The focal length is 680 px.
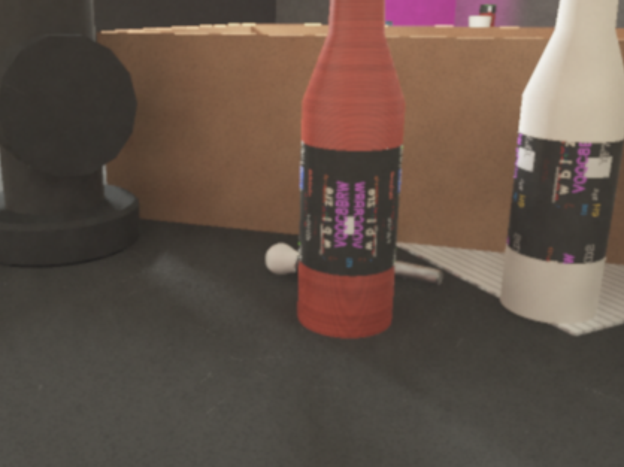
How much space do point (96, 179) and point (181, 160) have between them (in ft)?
0.294

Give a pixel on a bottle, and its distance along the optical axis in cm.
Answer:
[351,152], 38.2 cm

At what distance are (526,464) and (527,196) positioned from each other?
18.0 centimetres

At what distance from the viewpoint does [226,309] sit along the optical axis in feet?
1.478

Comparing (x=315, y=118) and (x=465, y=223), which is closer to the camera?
(x=315, y=118)

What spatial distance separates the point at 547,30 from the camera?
0.865 m

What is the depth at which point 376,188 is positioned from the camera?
15.43 inches

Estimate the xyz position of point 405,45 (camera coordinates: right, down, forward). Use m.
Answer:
(0.072, -0.146, 0.536)

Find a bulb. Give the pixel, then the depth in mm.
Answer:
(282,260), 500 mm

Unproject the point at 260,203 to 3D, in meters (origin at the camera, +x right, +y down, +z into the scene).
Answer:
(-0.046, -0.026, 0.605)

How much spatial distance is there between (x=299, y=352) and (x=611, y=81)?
0.236 meters

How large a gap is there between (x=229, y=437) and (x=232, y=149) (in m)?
0.328

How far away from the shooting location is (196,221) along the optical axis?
0.626m

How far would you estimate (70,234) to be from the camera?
507 millimetres

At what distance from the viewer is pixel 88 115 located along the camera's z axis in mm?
503

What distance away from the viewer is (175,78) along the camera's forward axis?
1.932ft

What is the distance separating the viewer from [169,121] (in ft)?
1.976
